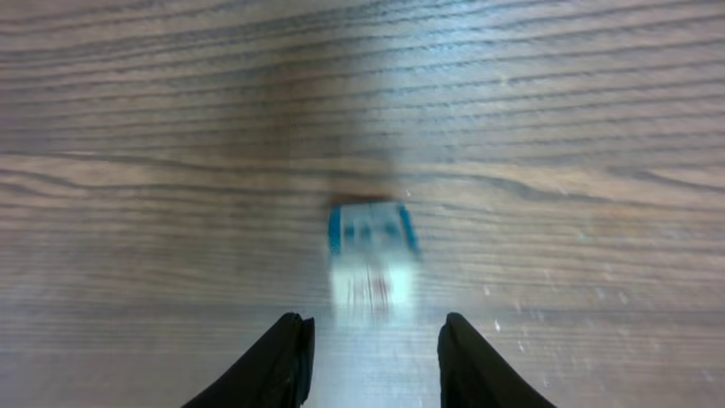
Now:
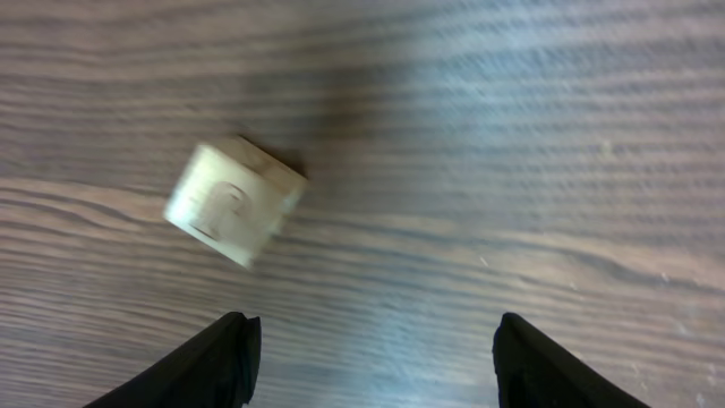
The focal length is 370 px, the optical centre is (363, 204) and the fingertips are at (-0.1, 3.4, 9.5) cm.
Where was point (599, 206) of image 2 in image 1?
[503, 134]
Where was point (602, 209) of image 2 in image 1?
[505, 136]
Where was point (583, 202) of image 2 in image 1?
[489, 131]
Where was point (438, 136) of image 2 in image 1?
[361, 81]
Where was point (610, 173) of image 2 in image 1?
[508, 103]
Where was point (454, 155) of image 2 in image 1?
[372, 98]
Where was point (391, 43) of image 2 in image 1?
out of view
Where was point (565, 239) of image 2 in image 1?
[477, 166]
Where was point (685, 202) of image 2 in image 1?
[574, 123]
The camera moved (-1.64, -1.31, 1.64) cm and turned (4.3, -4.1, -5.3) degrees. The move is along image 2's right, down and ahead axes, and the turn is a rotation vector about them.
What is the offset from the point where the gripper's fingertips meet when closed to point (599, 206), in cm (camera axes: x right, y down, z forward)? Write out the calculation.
Same point in image 1: (503, 134)
Lens distortion: small
Corrected for the turn = (503, 134) rotated by (-4.3, 4.1, 5.3) degrees = (537, 175)
Disparity in x = 537 - 599 = -62 px
Pixels from centre = 537 - 363 = 174 px
Depth = (focal length * move right - pixels from centre * move ahead) / disparity = (370 * (-1.64) - 174 * 1.64) / (-62) = (-606.8 - 285.36) / (-62) = -892.16 / (-62) = 14.4 cm
Right of the camera = (x - centre x) * depth / focal length = (599 - 363) * 14.4 / 370 = 9.2 cm
Down from the camera = (y - centre y) * depth / focal length = (206 - 204) * 14.4 / 370 = 0.1 cm
From the fingertips = (right, down, depth) - fingertips = (9.2, 0.1, 14.4) - (-0.1, 3.4, 9.5) = (9.3, -3.3, 4.9) cm
Between the fingers? no
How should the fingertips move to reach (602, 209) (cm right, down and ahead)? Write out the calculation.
Same point in image 1: (505, 136)
Lens distortion: small
Corrected for the turn = (505, 136) rotated by (-4.3, 4.1, 5.3) degrees = (539, 178)
Disparity in x = 539 - 602 = -63 px
Pixels from centre = 539 - 363 = 176 px
Depth = (focal length * move right - pixels from centre * move ahead) / disparity = (370 * (-1.64) - 176 * 1.64) / (-63) = (-606.8 - 288.64) / (-63) = -895.44 / (-63) = 14.2 cm
Right of the camera = (x - centre x) * depth / focal length = (602 - 363) * 14.2 / 370 = 9.2 cm
Down from the camera = (y - centre y) * depth / focal length = (209 - 204) * 14.2 / 370 = 0.2 cm
From the fingertips = (right, down, depth) - fingertips = (9.2, 0.2, 14.2) - (-0.1, 3.4, 9.5) = (9.3, -3.2, 4.7) cm
Between the fingers? no
